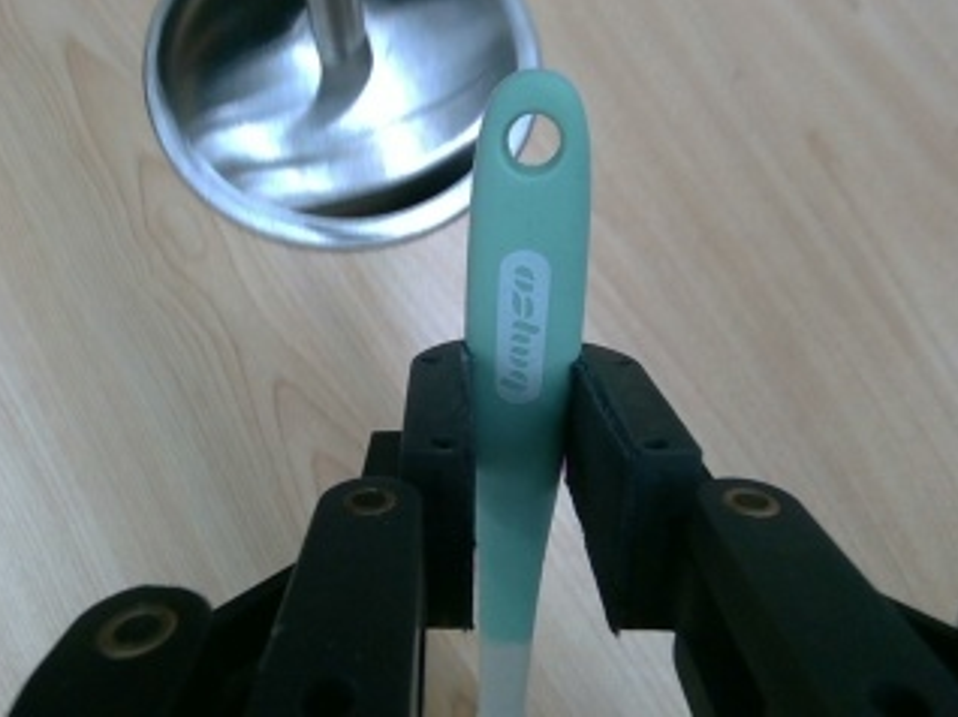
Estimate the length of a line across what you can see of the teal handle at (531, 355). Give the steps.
Physical size ≈ 1.5 cm
Edge pixels: (472, 353), (577, 358)
Size in the image = √((577 - 472)² + (358 - 353)²) = 105 px
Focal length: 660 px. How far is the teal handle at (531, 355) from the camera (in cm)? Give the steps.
Distance = focal length · physical size / size in the image = 660 · 1.5 / 105 = 9.4 cm
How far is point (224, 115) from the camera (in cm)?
23.9
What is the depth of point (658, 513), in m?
0.075
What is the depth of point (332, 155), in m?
0.239
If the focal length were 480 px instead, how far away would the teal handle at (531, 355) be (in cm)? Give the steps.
Distance = focal length · physical size / size in the image = 480 · 1.5 / 105 = 6.9 cm
